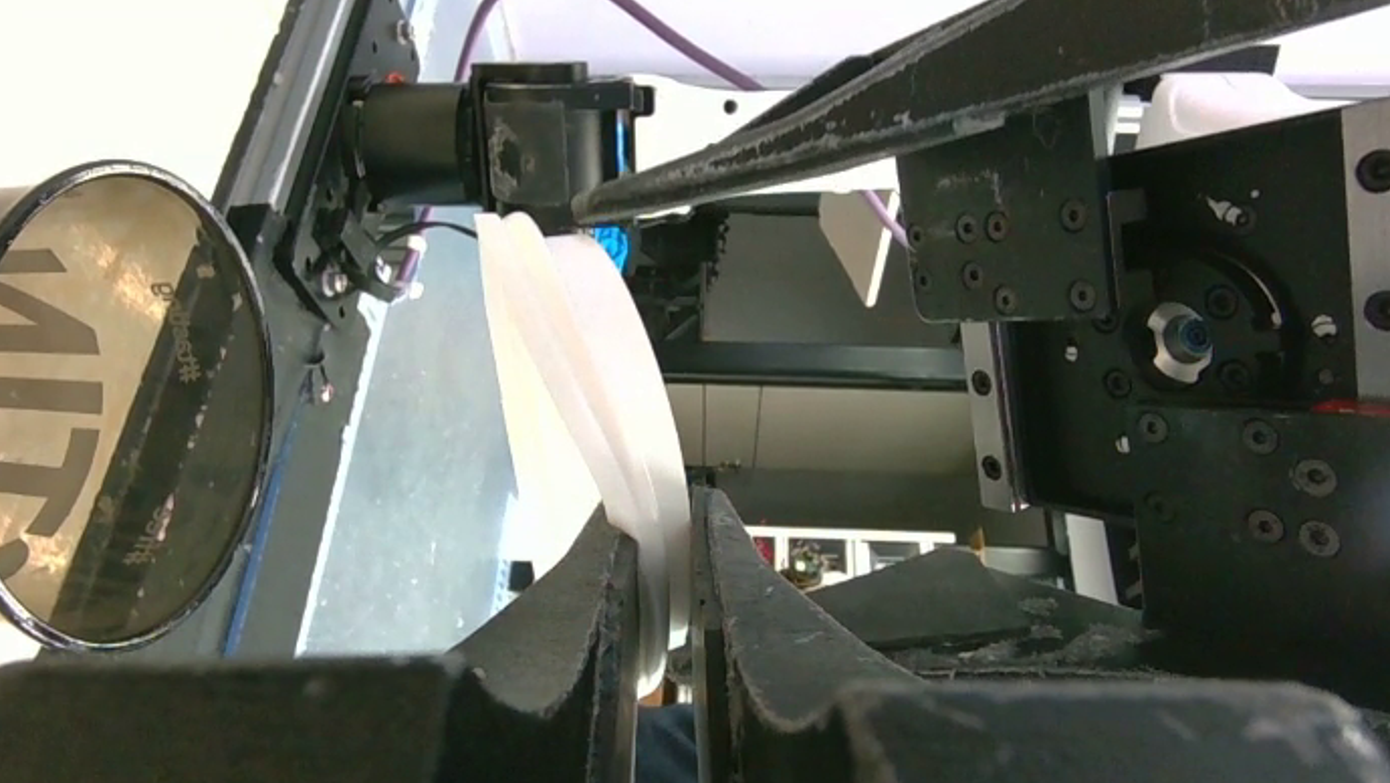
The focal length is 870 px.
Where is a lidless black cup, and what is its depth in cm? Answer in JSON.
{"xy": [37, 352], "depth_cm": 19.6}
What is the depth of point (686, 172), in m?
0.15
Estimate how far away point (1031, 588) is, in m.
0.18
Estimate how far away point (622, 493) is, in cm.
12.2
